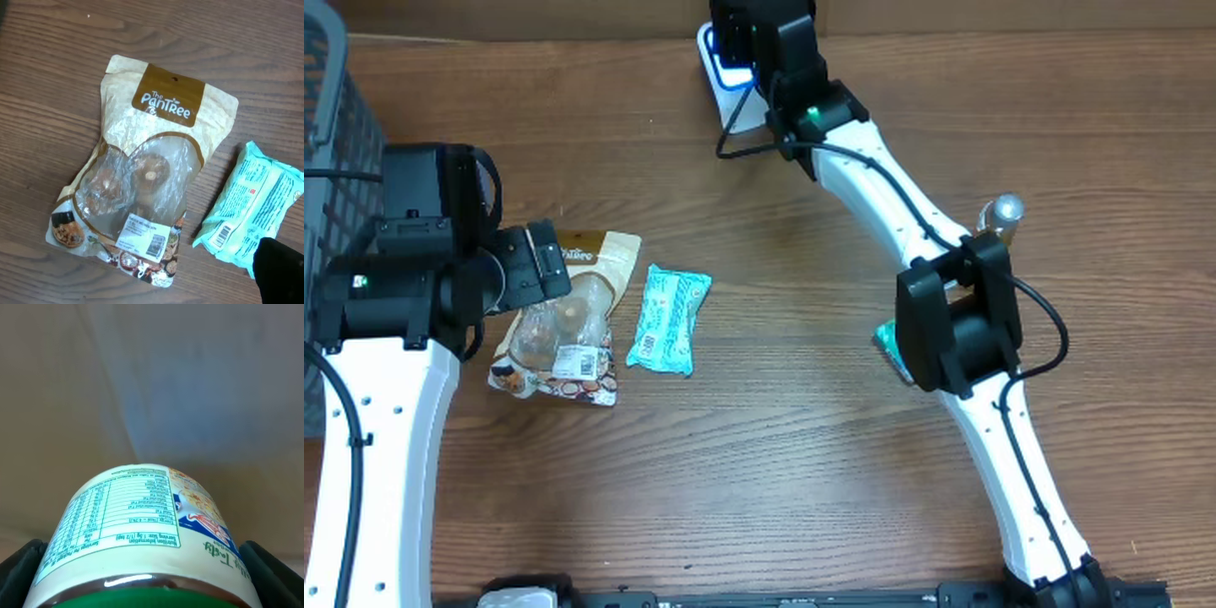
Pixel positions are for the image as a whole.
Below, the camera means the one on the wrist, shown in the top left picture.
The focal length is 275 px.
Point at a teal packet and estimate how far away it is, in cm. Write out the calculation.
Position in the image: (255, 210)
Edges: (225, 261), (279, 161)
Span in pixels = sqrt((279 - 225)^2 + (261 - 161)^2) = 114 px
Physical span: about 12.0 cm
Depth = focal length * physical span / span in pixels = 275 * 12.0 / 114 = 28.9 cm
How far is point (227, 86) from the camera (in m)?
0.318
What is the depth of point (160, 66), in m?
0.320
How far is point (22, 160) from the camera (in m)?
0.317
